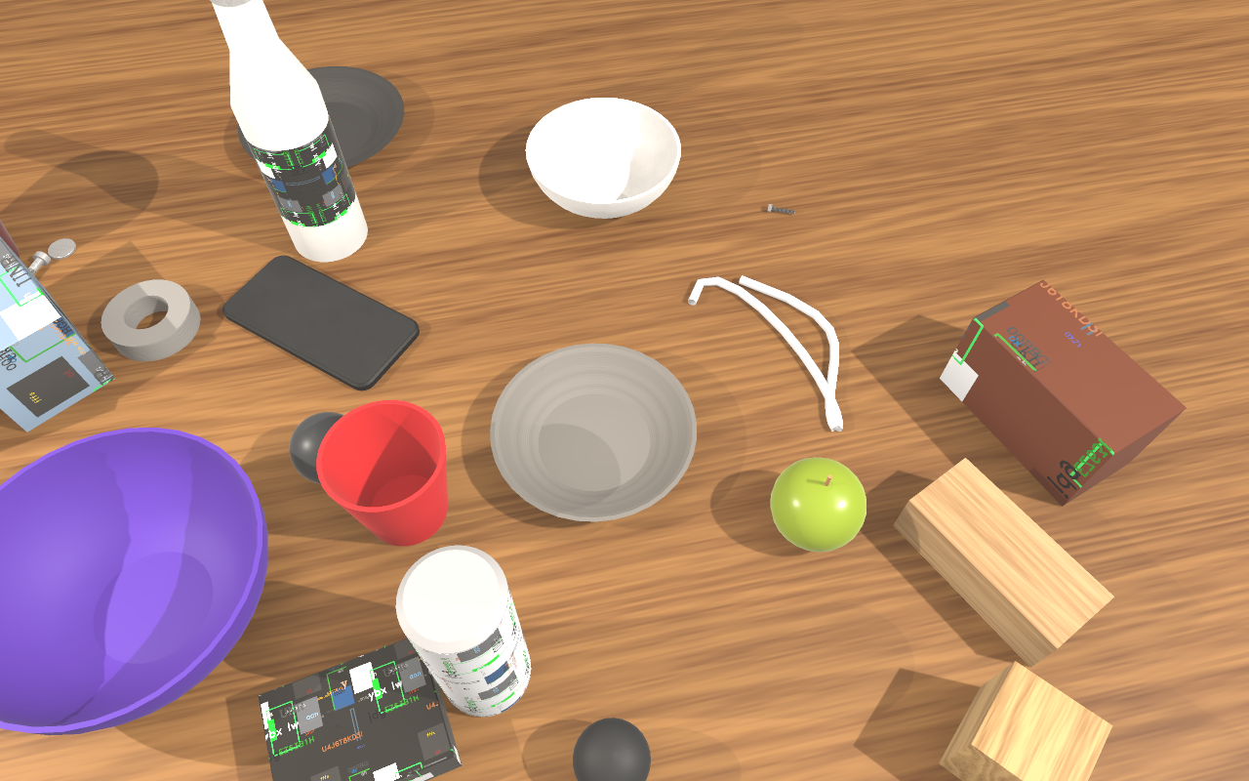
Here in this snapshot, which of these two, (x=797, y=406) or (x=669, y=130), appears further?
(x=669, y=130)

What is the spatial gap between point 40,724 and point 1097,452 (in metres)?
0.62

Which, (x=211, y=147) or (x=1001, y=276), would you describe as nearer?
(x=1001, y=276)

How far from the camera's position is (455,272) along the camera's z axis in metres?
0.69

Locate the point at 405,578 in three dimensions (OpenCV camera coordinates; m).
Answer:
(-0.105, 0.090, 0.411)

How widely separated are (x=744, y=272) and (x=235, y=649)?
17.69 inches

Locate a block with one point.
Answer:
(1001,561)

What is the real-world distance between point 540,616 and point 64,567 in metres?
0.30

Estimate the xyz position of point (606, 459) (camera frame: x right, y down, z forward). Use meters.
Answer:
(-0.012, 0.047, 0.592)

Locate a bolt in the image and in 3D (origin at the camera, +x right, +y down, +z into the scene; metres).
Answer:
(39,261), at (-0.465, -0.103, 0.683)

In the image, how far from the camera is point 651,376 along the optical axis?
0.61 meters

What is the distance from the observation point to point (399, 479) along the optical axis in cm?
58.3

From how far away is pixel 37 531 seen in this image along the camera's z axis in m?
0.53

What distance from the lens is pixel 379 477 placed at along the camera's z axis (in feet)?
1.88

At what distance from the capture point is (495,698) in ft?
1.55

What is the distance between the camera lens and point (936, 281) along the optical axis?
2.251 feet

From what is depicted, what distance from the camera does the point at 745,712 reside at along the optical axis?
0.51m

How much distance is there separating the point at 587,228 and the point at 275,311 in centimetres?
25.4

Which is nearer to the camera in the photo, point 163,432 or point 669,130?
point 163,432
